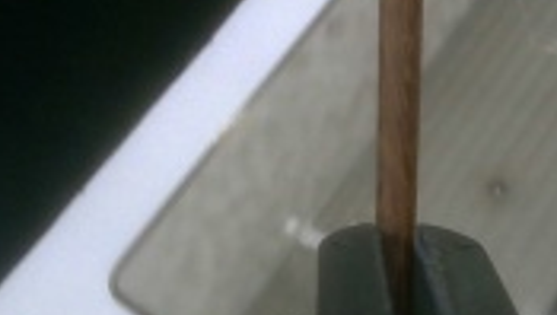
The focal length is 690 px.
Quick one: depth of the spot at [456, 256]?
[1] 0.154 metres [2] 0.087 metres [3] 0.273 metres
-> [2]
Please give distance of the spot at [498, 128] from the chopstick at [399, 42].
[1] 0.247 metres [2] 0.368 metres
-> [1]
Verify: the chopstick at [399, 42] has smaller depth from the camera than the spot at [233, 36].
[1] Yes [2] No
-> [1]
